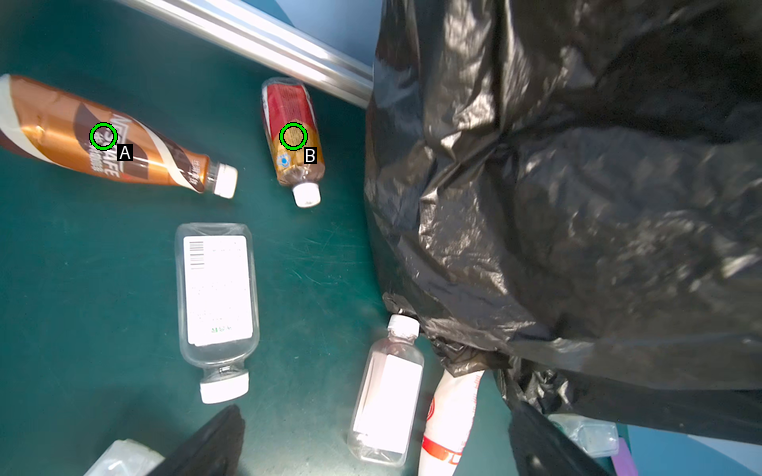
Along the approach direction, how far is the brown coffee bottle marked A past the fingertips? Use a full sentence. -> The along-axis distance from the fingertips to the brown coffee bottle marked A works out to 18.0 cm.
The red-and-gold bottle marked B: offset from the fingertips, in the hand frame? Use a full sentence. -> In the tool frame, the red-and-gold bottle marked B is offset from the fingertips by 9.0 cm to the left, 6.7 cm up and 26.5 cm forward.
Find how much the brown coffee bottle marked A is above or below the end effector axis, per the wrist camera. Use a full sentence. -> On the wrist cam picture, the brown coffee bottle marked A is away from where the fingers aim, vertically, by 7.4 cm up.
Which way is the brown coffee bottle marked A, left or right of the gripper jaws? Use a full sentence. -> Measured against the claw, the brown coffee bottle marked A lies left.
